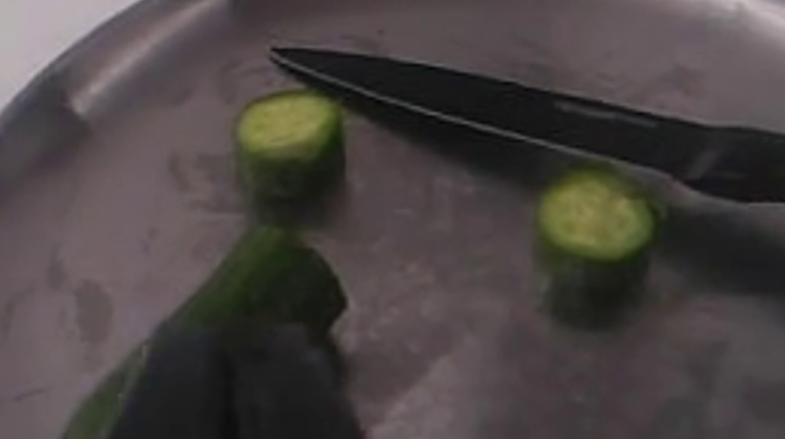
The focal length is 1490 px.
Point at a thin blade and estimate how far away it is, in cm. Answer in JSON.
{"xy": [462, 101], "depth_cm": 37.2}
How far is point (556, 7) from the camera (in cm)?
40.3
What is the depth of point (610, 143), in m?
0.349
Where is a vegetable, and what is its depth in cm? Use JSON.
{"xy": [286, 131], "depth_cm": 35.8}
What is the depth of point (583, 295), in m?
0.322
